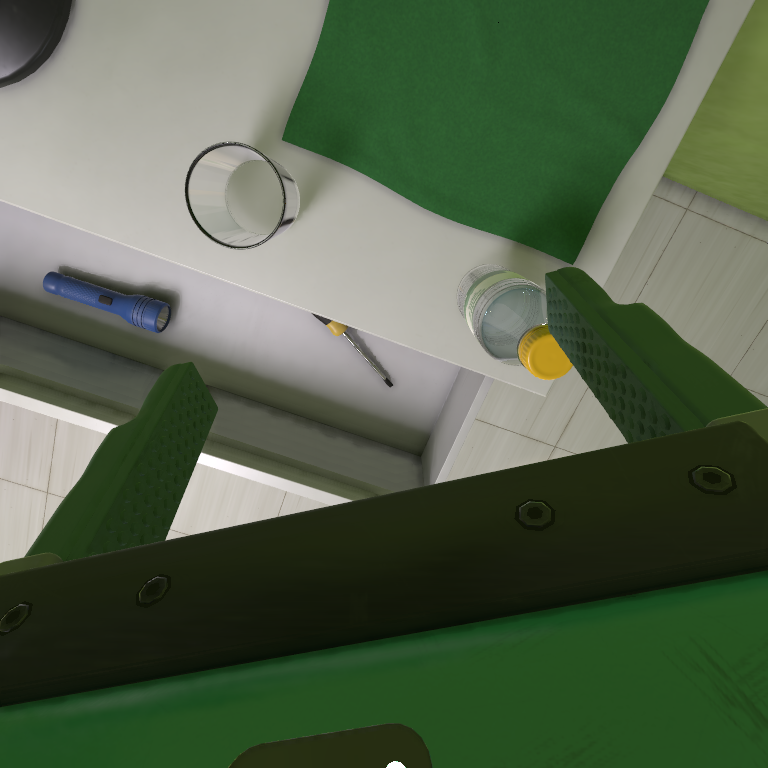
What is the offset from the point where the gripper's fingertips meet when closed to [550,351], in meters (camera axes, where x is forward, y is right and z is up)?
(0.138, 0.105, 0.007)

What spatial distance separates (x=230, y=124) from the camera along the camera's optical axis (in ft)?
1.454

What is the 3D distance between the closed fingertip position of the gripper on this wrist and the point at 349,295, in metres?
0.355

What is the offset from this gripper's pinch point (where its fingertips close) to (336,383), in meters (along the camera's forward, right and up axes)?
(0.573, -0.067, -0.012)

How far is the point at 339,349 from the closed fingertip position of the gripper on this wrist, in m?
0.558

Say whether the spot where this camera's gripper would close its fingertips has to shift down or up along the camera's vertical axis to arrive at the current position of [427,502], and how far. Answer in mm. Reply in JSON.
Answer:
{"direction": "down", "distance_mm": 28}

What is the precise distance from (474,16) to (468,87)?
5.2 centimetres

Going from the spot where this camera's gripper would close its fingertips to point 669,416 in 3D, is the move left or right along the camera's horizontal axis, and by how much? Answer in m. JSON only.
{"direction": "right", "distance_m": 0.055}

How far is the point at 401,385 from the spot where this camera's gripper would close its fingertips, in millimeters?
573

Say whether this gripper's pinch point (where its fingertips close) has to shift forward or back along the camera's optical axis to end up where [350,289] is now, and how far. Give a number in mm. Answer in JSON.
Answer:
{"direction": "forward", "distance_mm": 342}

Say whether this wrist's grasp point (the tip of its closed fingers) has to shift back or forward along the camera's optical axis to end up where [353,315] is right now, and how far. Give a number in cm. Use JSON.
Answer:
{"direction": "forward", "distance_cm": 35.2}

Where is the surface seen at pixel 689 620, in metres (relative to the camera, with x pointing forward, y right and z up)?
(0.044, 0.028, -0.022)

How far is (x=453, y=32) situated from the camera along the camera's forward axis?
16.23 inches

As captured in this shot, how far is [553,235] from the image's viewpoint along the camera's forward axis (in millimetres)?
469

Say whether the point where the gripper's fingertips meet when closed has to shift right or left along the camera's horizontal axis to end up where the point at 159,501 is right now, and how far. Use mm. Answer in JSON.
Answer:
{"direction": "left", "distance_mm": 51}

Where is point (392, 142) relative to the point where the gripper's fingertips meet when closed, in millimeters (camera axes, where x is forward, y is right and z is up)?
(290, 12, 210)

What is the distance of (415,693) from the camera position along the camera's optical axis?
0.045 metres

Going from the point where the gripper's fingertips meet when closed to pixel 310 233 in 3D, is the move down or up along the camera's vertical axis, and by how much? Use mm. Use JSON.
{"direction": "up", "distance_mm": 137}

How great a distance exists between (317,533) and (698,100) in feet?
1.777

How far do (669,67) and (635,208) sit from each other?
4.55 inches
